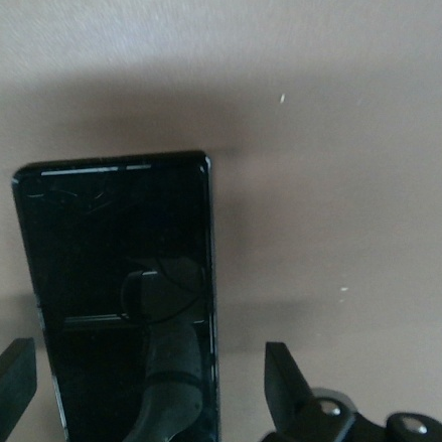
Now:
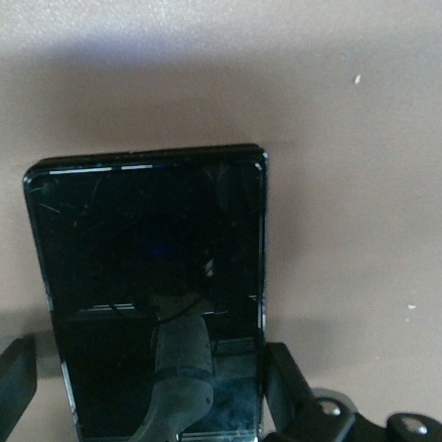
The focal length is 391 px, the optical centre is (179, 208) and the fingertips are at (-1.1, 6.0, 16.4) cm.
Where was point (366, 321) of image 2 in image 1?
[307, 302]
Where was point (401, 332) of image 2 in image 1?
[337, 312]
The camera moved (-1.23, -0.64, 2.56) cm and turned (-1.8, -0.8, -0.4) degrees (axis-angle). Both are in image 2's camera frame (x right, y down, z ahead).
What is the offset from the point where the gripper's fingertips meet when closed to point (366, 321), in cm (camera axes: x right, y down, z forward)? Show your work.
In image 1: (307, 302)
Lens distortion: small
Corrected for the turn = (307, 302) rotated by (1.8, 0.8, 0.4) degrees = (312, 290)
Shift in x = 312 - 366 = -54 px
Pixels from centre = 312 - 179 = 133 px
Depth = (focal length * move right - pixels from centre * move ahead) / shift = (391 * (-1.23) - 133 * 2.56) / (-54) = (-480.93 - 340.48) / (-54) = -821.41 / (-54) = 15.2 cm
Right of the camera = (x - centre x) * depth / focal length = (366 - 179) * 15.2 / 391 = 7.3 cm
Down from the camera = (y - centre y) * depth / focal length = (321 - 208) * 15.2 / 391 = 4.4 cm
Offset = (right, down, depth) - fingertips = (7.3, 4.4, 15.2) - (-1.1, 6.0, 16.4) = (8.4, -1.6, -1.2) cm
Would closing now pinch that exact spot? no
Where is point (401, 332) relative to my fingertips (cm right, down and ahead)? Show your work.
In image 1: (337, 312)
Lens distortion: small
Corrected for the turn = (337, 312) rotated by (1.8, 0.8, 0.4) degrees = (341, 301)
Shift in x = 341 - 401 = -60 px
Pixels from centre = 341 - 179 = 162 px
Depth = (focal length * move right - pixels from centre * move ahead) / shift = (391 * (-1.23) - 162 * 2.56) / (-60) = (-480.93 - 414.72) / (-60) = -895.65 / (-60) = 14.9 cm
Right of the camera = (x - centre x) * depth / focal length = (401 - 179) * 14.9 / 391 = 8.5 cm
Down from the camera = (y - centre y) * depth / focal length = (332 - 208) * 14.9 / 391 = 4.7 cm
Offset = (right, down, depth) - fingertips = (8.5, 4.7, 14.9) - (-1.1, 6.0, 16.4) = (9.6, -1.3, -1.5) cm
Would closing now pinch that exact spot? no
